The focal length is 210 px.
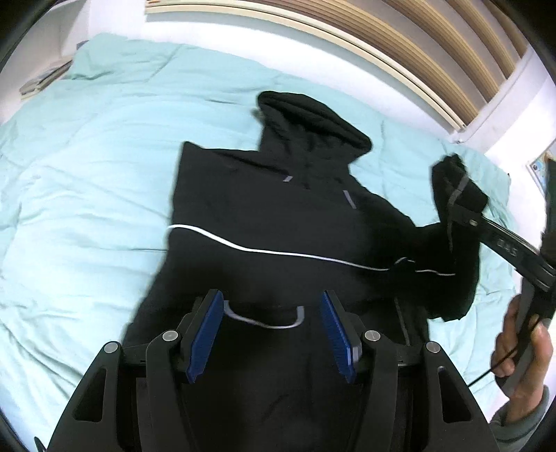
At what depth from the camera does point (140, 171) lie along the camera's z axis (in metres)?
0.295

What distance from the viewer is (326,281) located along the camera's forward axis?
32.8cm

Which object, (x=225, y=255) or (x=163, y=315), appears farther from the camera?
(x=225, y=255)

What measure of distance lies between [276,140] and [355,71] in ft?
1.773

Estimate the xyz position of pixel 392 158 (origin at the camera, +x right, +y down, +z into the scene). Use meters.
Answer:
(0.364, -0.243, 0.567)

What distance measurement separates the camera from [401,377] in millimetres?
62

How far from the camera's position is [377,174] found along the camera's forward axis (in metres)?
0.539

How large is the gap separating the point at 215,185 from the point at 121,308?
23.1 cm

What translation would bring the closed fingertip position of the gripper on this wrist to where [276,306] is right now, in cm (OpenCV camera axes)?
(0.1, 6.1, 15.2)

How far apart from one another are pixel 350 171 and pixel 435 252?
0.936 ft

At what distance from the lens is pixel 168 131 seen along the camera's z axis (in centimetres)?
35.1

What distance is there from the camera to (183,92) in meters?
0.416

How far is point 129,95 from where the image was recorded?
35.8 cm

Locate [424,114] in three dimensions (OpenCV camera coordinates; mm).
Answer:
(677, -556, 678)

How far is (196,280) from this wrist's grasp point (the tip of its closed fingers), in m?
0.152

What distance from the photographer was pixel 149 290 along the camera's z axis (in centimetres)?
21.6

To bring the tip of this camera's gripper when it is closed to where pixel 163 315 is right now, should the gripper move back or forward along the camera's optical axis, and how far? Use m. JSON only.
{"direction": "forward", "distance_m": 0.078}

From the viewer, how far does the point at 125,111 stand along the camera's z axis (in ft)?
1.089

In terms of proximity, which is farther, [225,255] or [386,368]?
[225,255]

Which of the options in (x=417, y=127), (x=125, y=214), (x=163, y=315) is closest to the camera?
(x=163, y=315)

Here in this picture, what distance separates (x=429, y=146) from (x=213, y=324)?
3.062 feet

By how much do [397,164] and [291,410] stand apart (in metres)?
0.679

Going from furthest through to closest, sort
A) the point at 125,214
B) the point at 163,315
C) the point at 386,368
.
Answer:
the point at 125,214, the point at 163,315, the point at 386,368

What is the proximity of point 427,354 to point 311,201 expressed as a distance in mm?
345

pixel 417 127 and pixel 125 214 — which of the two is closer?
pixel 125 214

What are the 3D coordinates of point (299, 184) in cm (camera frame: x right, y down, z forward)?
(4.5, -9.8, 39.5)

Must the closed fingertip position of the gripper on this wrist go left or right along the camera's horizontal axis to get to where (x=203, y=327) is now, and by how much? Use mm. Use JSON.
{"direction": "left", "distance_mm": 31}
